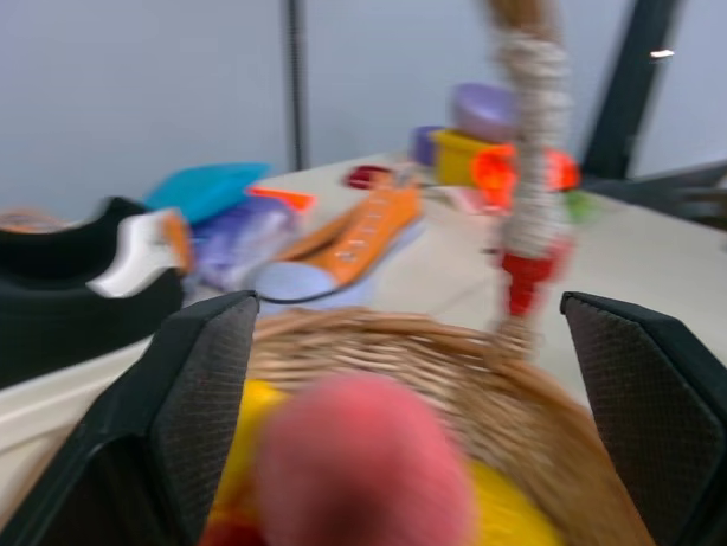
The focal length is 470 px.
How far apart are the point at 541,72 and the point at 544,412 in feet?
0.410

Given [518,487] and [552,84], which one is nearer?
[552,84]

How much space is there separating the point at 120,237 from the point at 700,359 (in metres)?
0.294

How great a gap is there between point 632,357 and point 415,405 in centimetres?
8.4

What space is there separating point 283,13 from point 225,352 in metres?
0.876

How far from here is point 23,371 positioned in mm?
250

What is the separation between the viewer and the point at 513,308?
0.172m

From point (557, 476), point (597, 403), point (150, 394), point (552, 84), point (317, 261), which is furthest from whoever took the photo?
point (317, 261)

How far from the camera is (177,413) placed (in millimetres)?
63

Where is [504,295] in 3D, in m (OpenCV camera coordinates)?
(0.052, 0.008, 0.170)

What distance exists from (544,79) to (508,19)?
18 millimetres

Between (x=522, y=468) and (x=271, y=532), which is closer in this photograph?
(x=271, y=532)

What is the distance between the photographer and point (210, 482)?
7.4cm

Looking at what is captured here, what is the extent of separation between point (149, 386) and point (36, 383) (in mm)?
247

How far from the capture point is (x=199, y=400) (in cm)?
7.0

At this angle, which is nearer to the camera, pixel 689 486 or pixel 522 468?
pixel 689 486

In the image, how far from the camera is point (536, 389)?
7.17 inches

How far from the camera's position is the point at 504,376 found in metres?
0.190

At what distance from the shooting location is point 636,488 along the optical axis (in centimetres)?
7.5

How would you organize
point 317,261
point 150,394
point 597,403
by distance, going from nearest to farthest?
1. point 150,394
2. point 597,403
3. point 317,261

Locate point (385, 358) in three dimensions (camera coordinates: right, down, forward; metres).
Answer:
(0.010, 0.039, 0.214)

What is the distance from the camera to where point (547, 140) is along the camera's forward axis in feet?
0.424

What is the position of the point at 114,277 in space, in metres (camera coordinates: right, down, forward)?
(-0.143, 0.003, 0.268)
